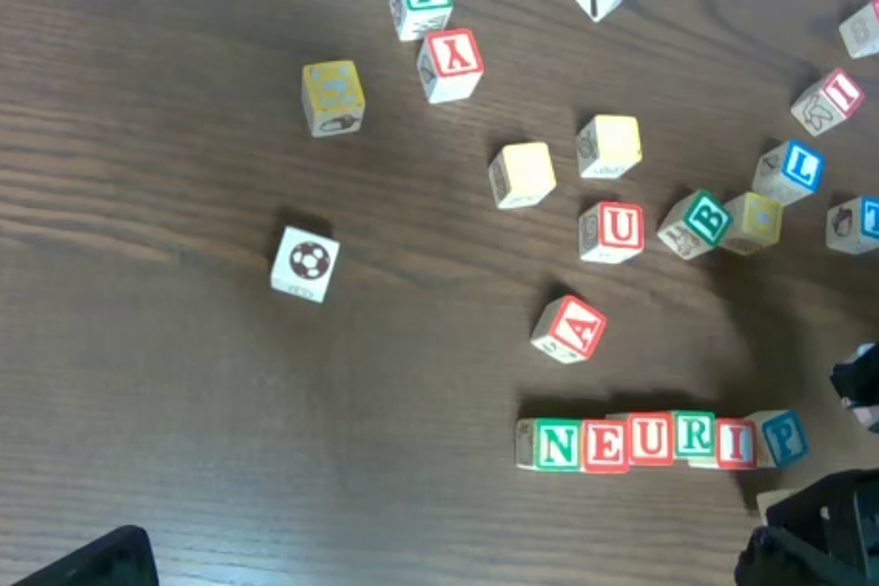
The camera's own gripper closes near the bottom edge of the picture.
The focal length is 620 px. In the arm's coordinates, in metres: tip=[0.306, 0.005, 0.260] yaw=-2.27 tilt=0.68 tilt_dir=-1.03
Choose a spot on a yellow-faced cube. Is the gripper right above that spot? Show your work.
Yellow-faced cube: pixel (333, 96)
Where the gripper would land: (317, 485)
Offset right in the image ≈ -0.003 m
Offset up in the image ≈ 0.220 m
Image right, in the arm's axes = (cos(yaw), sin(yaw)) = (cos(-2.27), sin(-2.27)) = (-0.644, -0.765)
Image up, in the arm's axes = (-sin(yaw), cos(yaw)) = (0.765, -0.644)
Move = offset right × image right + offset up × image up = -0.003 × (-0.644, -0.765) + 0.220 × (0.765, -0.644) = (0.170, -0.139) m
Goal = tip + move = (0.306, 0.005) + (0.170, -0.139) = (0.476, -0.134) m
Distance to move = √(0.170² + (-0.139)²) = 0.220 m
Lined up (within 0.02 m)? 0.220 ≥ 0.02, so no
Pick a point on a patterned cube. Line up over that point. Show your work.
Patterned cube: pixel (614, 220)
Where the gripper would land: (317, 485)
Offset right in the image ≈ 0.173 m
Offset up in the image ≈ 0.164 m
Image right, in the arm's axes = (cos(yaw), sin(yaw)) = (cos(-2.27), sin(-2.27)) = (-0.644, -0.765)
Image up, in the arm's axes = (-sin(yaw), cos(yaw)) = (0.765, -0.644)
Move = offset right × image right + offset up × image up = 0.173 × (-0.644, -0.765) + 0.164 × (0.765, -0.644) = (0.014, -0.238) m
Goal = tip + move = (0.306, 0.005) + (0.014, -0.238) = (0.320, -0.233) m
Distance to move = √(0.014² + (-0.238)²) = 0.238 m
Lined up before moving (within 0.02 m)? 0.238 ≥ 0.02, so no
